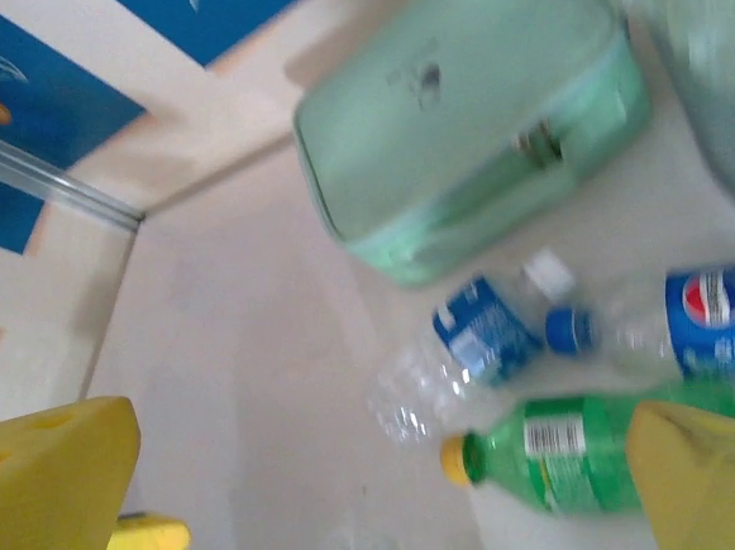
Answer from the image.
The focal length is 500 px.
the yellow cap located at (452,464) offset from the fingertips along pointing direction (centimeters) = 14
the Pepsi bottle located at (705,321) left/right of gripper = right
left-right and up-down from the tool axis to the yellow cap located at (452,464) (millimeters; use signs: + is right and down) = (43, 178)
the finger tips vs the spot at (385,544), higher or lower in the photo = higher
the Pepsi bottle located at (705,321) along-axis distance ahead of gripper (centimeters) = 13
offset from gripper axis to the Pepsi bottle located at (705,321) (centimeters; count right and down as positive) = (16, 7)
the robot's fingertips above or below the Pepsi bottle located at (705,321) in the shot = below
